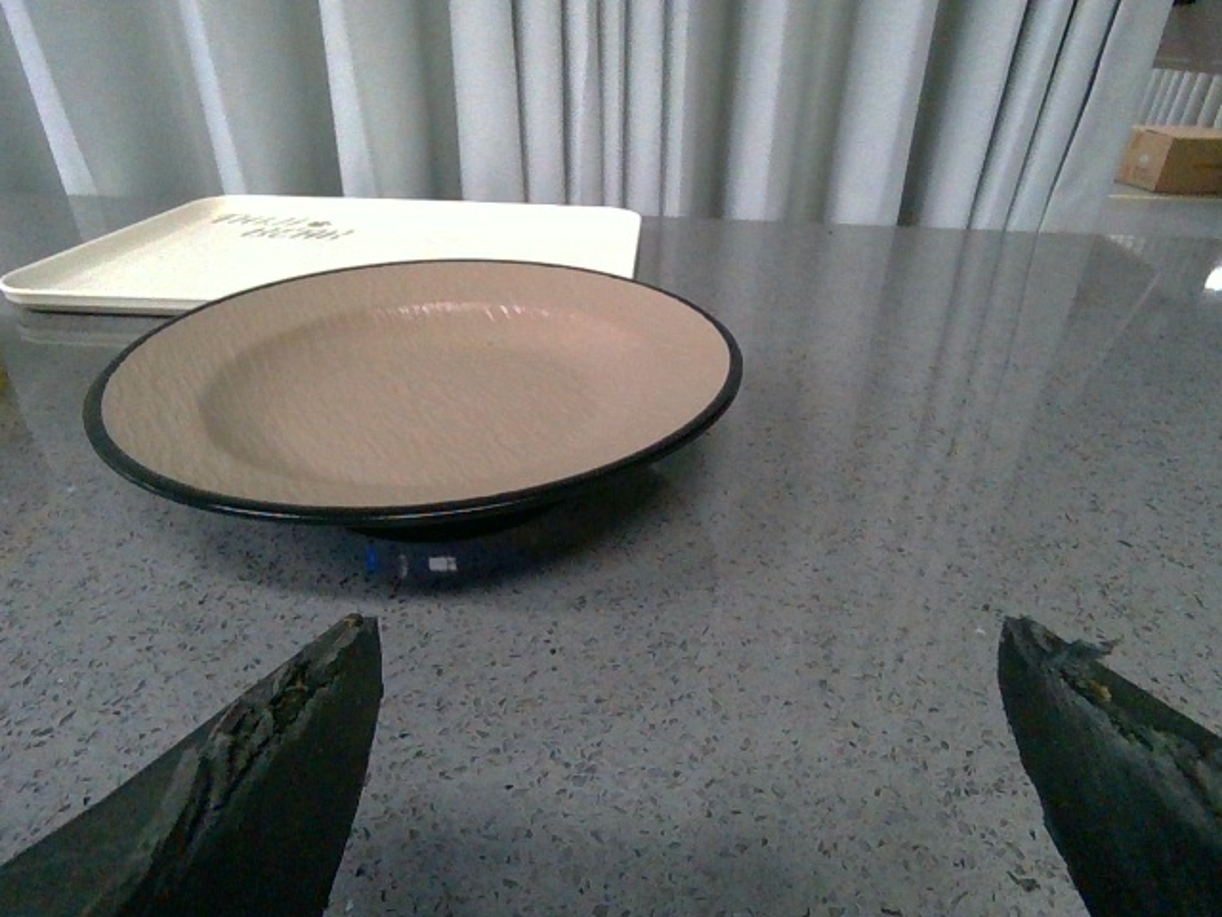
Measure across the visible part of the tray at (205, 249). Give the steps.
Real size ≈ 44.0 cm
Opposite edges: (16, 269), (639, 220)
Apparent size = √((639 − 16)² + (269 − 220)²) = 625 px
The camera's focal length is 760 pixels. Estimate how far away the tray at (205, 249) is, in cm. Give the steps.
Depth = focal length × real size ÷ apparent size = 760 × 44.0 ÷ 625 = 53.5 cm
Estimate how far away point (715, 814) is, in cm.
17.2
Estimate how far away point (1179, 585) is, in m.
0.247
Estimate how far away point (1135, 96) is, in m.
0.625
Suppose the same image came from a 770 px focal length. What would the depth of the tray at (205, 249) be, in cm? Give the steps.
Depth = focal length × real size ÷ apparent size = 770 × 44.0 ÷ 625 = 54.2 cm
